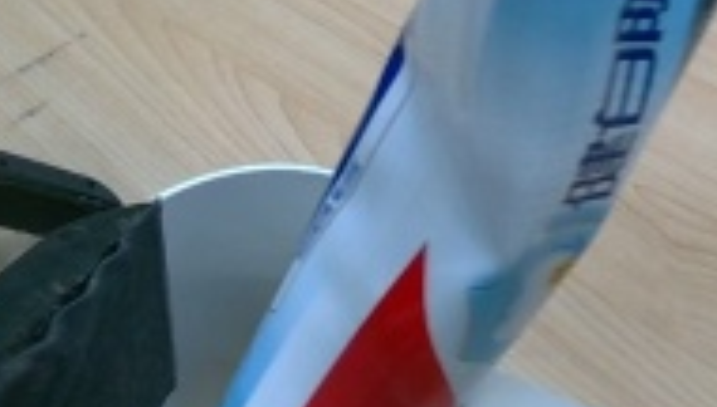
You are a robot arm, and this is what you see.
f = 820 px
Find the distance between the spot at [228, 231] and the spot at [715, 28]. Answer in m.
0.25 metres
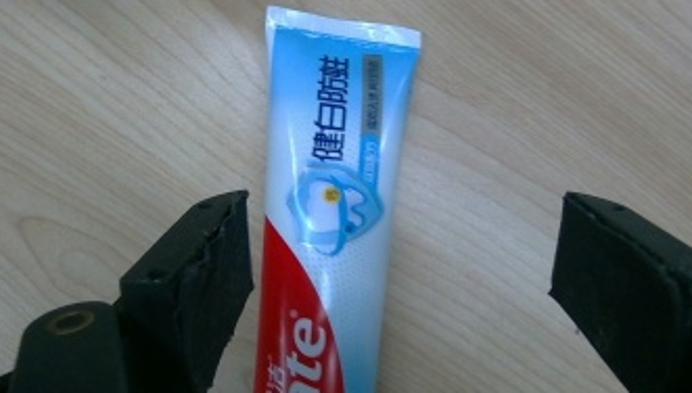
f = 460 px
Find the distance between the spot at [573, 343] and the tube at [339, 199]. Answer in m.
0.11 metres
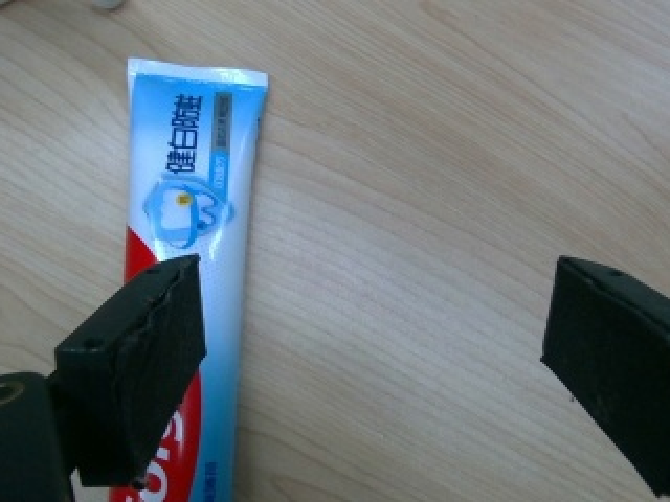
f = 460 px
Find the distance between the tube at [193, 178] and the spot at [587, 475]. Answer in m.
0.19 metres
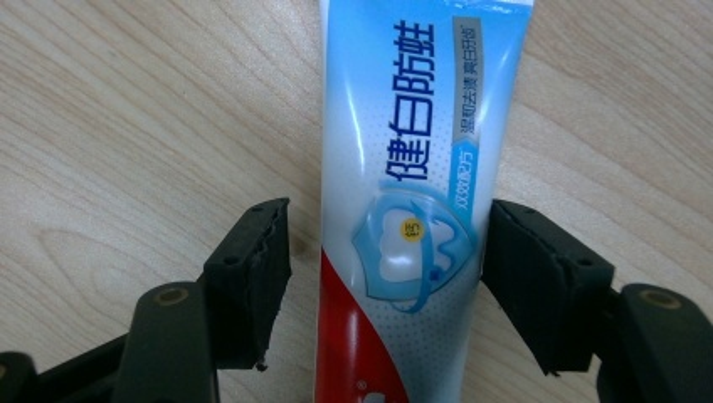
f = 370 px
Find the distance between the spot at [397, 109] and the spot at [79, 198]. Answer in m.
0.10 metres
